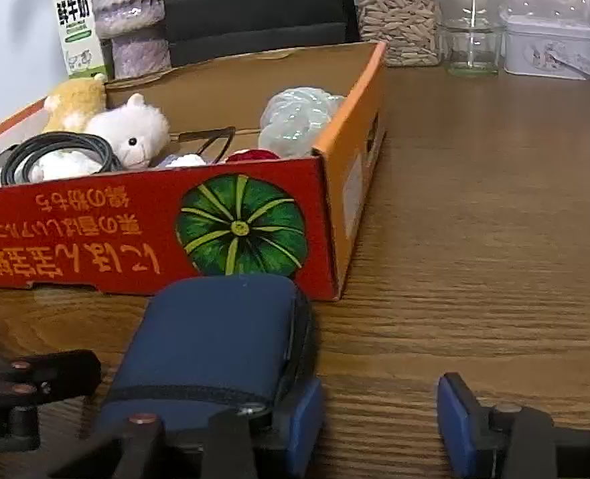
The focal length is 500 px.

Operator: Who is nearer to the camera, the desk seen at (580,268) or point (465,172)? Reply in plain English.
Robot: Measured from the camera, the closer of the desk seen at (580,268) and point (465,172) is the desk seen at (580,268).
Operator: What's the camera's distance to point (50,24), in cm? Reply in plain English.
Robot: The camera sees point (50,24) at a depth of 82.4 cm.
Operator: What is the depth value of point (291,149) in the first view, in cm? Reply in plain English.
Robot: Along the camera's viewing axis, point (291,149) in the first view is 31.5 cm out.
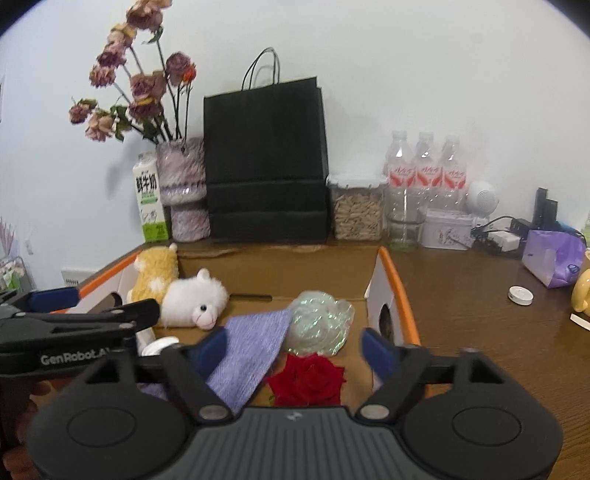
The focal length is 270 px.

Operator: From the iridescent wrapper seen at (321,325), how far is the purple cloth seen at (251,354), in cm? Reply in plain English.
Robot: Straight-line distance, the iridescent wrapper seen at (321,325) to the purple cloth seen at (251,354): 6.5 cm.
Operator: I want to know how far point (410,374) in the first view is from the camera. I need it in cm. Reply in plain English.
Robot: Measured from the camera, point (410,374) in the first view is 17.9 cm away.
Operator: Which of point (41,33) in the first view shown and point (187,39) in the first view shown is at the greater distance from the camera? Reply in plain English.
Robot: Between point (41,33) in the first view shown and point (187,39) in the first view shown, the greater distance from the camera belongs to point (41,33) in the first view shown.
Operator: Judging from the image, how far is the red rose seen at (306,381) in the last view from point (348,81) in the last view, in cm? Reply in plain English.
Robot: The estimated distance from point (348,81) in the last view to the red rose seen at (306,381) in the last view is 59.5 cm.
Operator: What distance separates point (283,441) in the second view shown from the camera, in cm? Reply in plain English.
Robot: In camera coordinates, point (283,441) in the second view shown has a depth of 4.7 cm.
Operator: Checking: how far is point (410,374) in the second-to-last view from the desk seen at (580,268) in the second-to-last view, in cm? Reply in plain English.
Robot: A straight line from point (410,374) in the second-to-last view to the desk seen at (580,268) in the second-to-last view would be 10.6 cm long.
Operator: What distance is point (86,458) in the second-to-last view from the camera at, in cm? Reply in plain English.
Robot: Point (86,458) in the second-to-last view is at a depth of 7.8 cm.
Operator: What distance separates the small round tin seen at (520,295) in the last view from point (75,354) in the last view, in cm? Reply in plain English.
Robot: The actual distance between the small round tin seen at (520,295) in the last view and point (75,354) in the last view is close to 45.7 cm.
